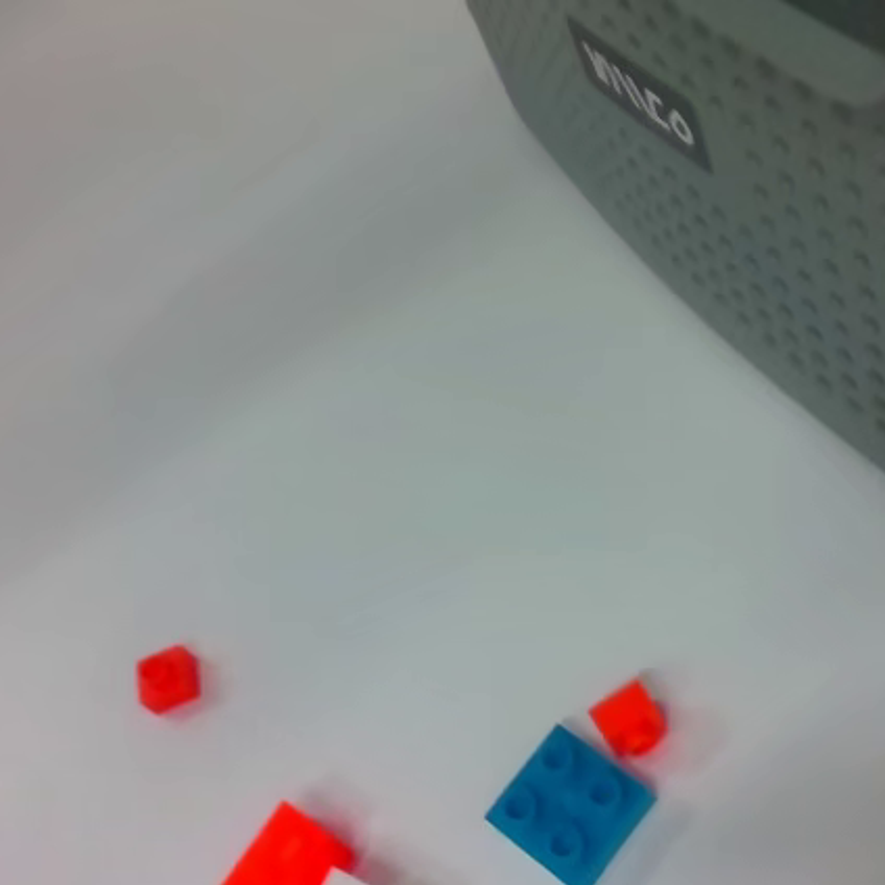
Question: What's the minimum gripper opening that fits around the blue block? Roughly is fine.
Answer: around 33 millimetres

